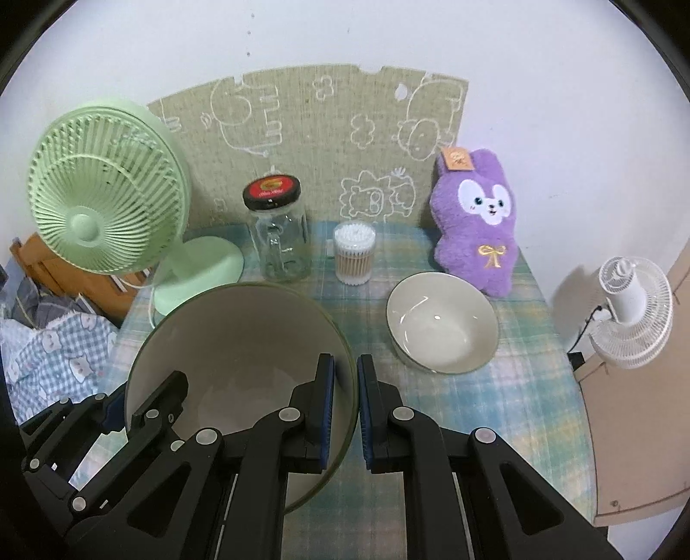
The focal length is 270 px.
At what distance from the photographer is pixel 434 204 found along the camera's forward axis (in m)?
0.343

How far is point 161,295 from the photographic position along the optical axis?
1.127 ft

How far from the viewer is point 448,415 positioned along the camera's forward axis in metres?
0.256

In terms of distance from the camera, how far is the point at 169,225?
219 millimetres

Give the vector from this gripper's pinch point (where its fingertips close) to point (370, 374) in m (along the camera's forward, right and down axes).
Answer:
(-0.027, 0.010, -0.005)

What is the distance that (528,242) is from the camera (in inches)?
17.99

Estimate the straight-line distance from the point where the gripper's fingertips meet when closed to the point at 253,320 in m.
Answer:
0.063

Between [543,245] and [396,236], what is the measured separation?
1.161 feet

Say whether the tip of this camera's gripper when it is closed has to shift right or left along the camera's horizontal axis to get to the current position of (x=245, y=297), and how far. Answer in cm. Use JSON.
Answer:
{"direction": "left", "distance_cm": 5.7}

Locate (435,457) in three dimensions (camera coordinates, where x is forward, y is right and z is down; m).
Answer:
(0.058, 0.024, 0.043)

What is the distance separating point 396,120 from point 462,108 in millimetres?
102

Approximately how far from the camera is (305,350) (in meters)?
0.144

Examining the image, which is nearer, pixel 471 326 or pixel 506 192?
pixel 471 326

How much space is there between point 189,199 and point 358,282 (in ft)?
0.796

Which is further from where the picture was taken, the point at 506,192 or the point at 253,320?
the point at 506,192

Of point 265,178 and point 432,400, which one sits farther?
point 265,178

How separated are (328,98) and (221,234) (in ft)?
0.978

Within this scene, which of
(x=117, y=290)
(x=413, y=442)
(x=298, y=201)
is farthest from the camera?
(x=117, y=290)

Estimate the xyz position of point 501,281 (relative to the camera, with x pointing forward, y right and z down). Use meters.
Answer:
(0.333, 0.227, -0.019)

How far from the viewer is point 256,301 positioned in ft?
0.478

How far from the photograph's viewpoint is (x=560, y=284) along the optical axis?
1.800 feet

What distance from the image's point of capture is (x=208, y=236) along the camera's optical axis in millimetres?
425

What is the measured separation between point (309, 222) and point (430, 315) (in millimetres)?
269

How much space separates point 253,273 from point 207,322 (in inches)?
10.15

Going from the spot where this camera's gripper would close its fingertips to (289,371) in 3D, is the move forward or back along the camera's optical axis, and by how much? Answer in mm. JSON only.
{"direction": "forward", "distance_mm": 26}

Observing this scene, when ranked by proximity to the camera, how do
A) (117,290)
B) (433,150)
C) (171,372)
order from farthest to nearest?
(117,290) → (433,150) → (171,372)

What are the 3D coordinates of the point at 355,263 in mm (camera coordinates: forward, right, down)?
(344, 17, -41)
